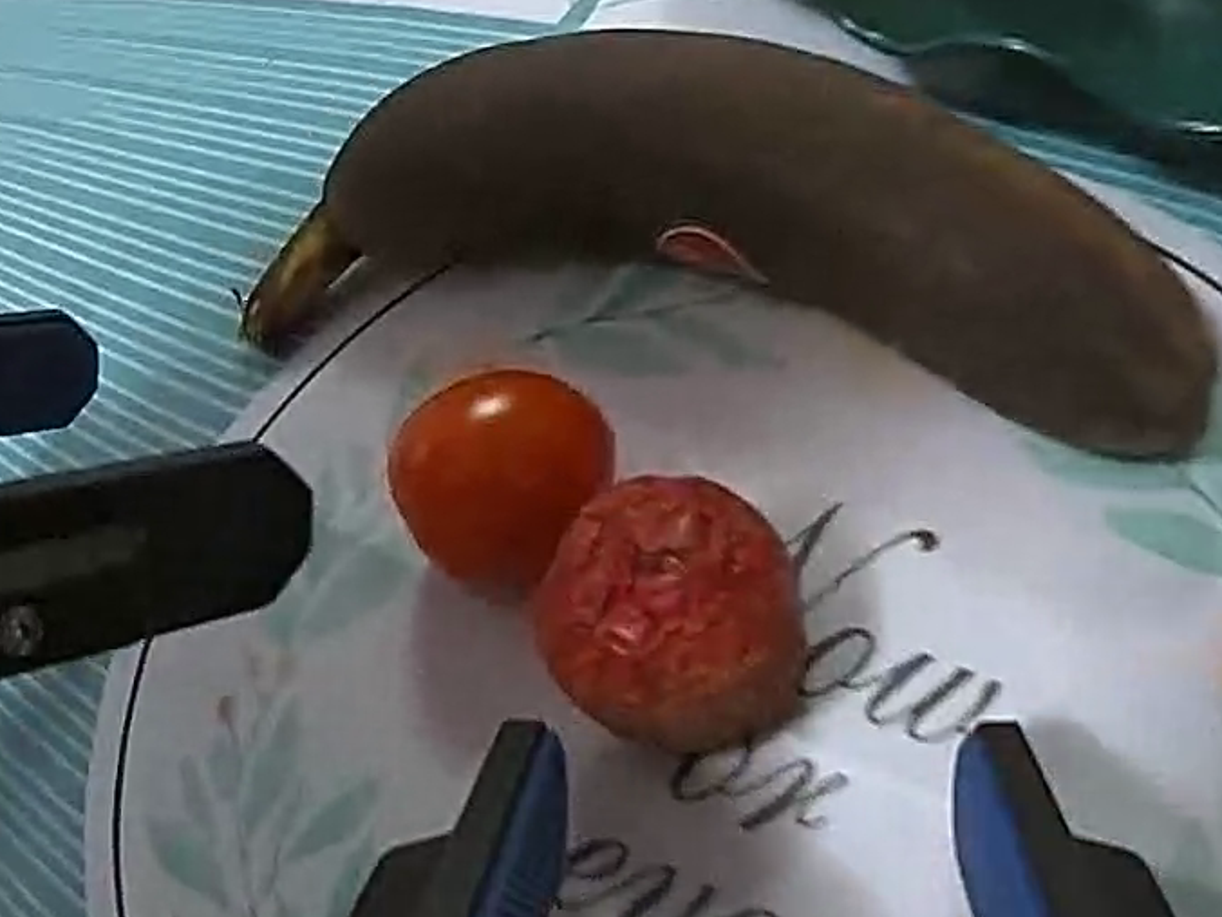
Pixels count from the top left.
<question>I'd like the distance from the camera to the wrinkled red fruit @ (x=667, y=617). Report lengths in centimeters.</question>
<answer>I'd estimate 11.9 centimeters.</answer>
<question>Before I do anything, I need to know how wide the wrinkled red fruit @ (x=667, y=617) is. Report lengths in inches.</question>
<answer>1.2 inches, roughly.</answer>
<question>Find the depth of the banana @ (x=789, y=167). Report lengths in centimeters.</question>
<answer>That's 14.5 centimeters.</answer>
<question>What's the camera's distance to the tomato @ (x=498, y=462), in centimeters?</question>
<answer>About 13.5 centimeters.</answer>
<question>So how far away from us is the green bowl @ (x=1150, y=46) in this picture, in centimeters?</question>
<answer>Maybe 17.2 centimeters.</answer>
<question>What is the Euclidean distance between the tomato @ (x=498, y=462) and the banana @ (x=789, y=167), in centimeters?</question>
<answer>I'd say 5.5 centimeters.</answer>
